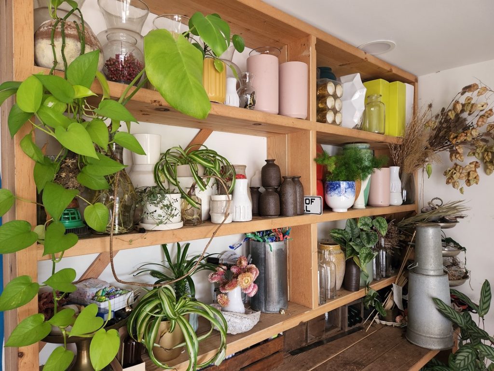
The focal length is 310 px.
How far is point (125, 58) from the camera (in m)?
0.827
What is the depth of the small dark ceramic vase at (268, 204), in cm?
119.8
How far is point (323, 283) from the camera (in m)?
1.406
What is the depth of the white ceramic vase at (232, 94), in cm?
105.5
